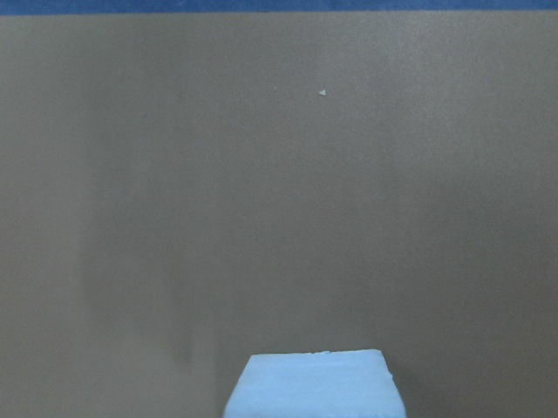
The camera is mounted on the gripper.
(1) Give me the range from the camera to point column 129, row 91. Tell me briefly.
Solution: From the lens, point column 129, row 91 is about 202 mm away.
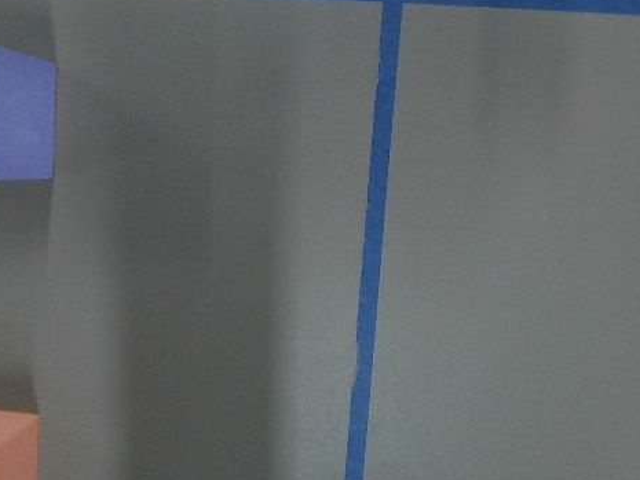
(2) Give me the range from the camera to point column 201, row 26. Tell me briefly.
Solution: From the lens, point column 201, row 26 is about 324 mm away.
